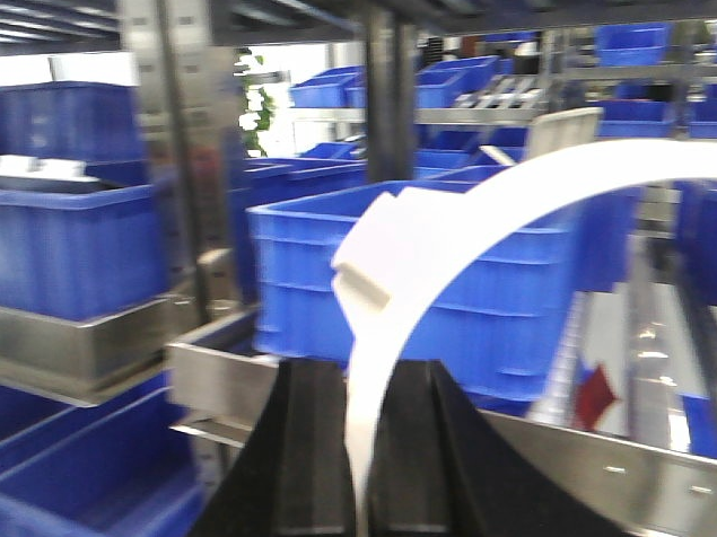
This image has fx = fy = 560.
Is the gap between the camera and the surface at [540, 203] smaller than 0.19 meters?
yep

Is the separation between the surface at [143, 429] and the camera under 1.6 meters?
yep

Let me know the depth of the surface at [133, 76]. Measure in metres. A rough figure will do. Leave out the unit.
0.67

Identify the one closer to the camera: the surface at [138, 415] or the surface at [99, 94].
surface at [138, 415]

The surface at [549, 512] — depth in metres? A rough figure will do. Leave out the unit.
0.07

